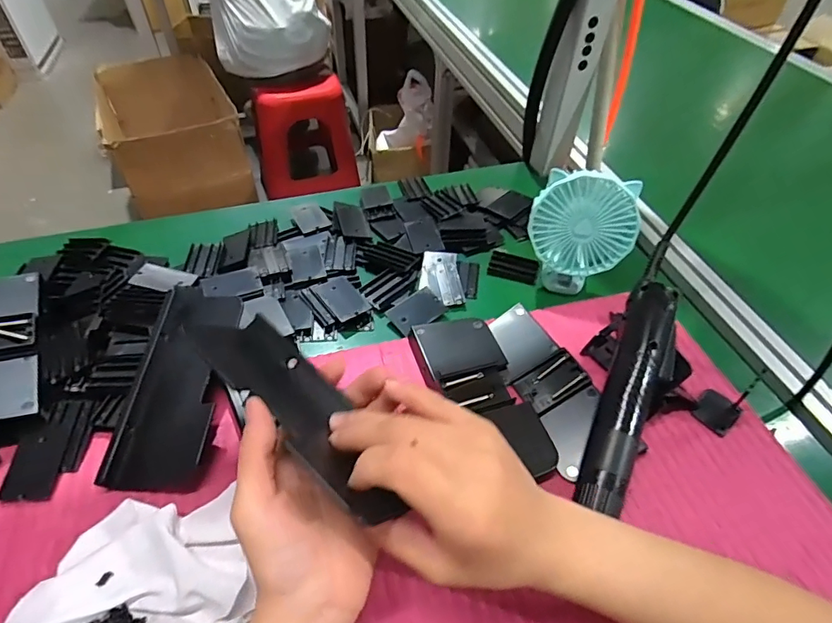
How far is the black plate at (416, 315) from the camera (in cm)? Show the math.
Endpoints: (394, 327), (438, 298)
Real span ~ 5.4 cm
Apparent span = sqrt((438 - 394)**2 + (327 - 298)**2) = 53 px
Focal length ~ 480 px
Depth = focal length * real span / apparent span = 480 * 5.4 / 53 = 48.9 cm
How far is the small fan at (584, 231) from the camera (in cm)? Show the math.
Endpoints: (577, 170), (577, 292)
Real span ~ 12.2 cm
Apparent span = 292 - 170 = 122 px
Depth = focal length * real span / apparent span = 480 * 12.2 / 122 = 48.0 cm
